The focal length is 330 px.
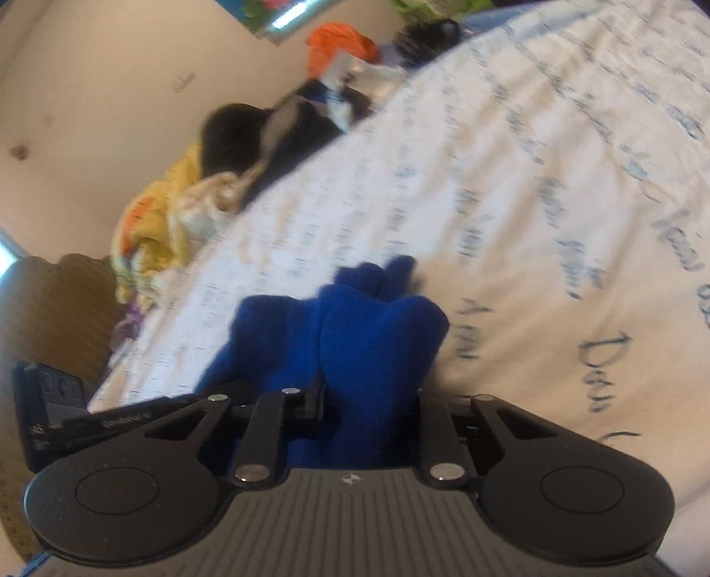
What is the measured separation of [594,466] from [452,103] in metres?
0.406

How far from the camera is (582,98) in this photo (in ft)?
0.636

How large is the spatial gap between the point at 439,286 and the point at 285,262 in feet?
0.755

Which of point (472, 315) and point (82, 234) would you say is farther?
point (82, 234)

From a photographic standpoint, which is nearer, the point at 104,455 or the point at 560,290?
the point at 104,455

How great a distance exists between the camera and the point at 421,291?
8.26 inches

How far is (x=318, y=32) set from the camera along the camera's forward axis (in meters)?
1.122

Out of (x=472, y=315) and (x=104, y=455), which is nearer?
(x=104, y=455)

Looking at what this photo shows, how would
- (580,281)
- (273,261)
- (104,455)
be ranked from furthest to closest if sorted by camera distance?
(273,261)
(580,281)
(104,455)

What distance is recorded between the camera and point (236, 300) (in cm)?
42.8

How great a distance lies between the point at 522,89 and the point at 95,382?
5.900 feet

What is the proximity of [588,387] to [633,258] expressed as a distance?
0.230ft

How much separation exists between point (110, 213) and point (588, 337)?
2.665 metres

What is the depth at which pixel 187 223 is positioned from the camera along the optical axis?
79.2cm

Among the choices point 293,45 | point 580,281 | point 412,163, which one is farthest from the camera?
point 293,45

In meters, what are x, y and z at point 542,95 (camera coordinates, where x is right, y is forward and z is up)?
(0.178, 0.232, 0.193)

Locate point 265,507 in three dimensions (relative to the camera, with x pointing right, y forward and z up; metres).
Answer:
(-0.015, 0.048, -0.036)

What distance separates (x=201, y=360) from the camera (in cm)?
40.0

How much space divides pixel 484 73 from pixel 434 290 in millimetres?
339

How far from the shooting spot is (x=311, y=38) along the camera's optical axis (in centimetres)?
114.2

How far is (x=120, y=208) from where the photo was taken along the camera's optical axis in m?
1.903

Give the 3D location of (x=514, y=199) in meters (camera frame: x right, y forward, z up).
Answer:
(0.108, 0.196, 0.067)

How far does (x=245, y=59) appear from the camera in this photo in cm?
161.5
